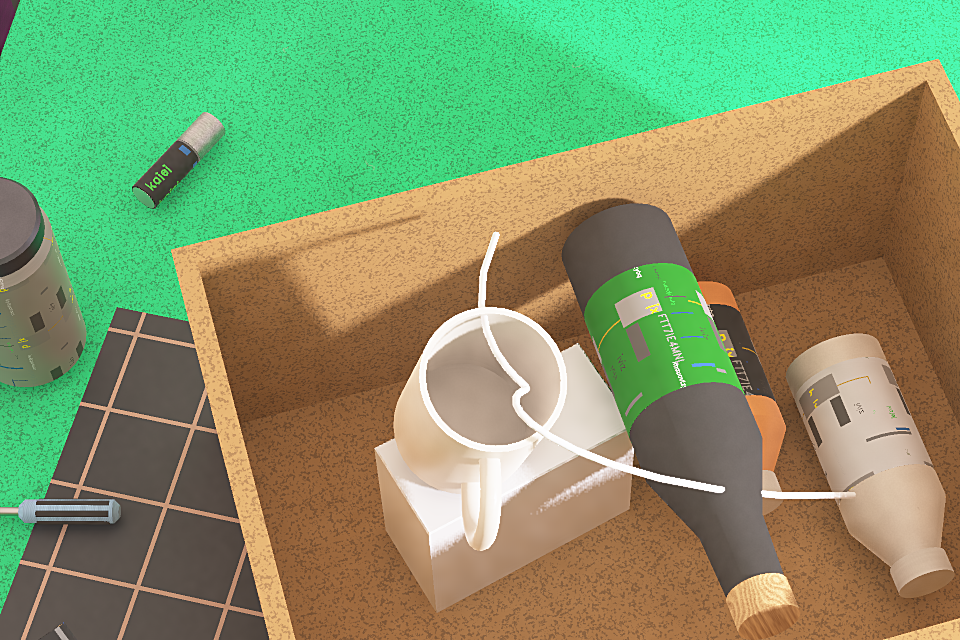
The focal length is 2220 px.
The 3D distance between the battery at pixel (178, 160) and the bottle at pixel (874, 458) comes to 44 cm.
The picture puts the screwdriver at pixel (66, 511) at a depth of 119 cm.
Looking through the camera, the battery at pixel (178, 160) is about 130 cm away.
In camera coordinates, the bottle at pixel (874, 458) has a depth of 115 cm.
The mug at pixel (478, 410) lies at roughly 110 cm from the camera.
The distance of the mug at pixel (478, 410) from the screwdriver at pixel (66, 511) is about 24 cm.
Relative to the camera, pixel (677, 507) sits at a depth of 105 cm.
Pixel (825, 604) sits 116 cm from the camera.
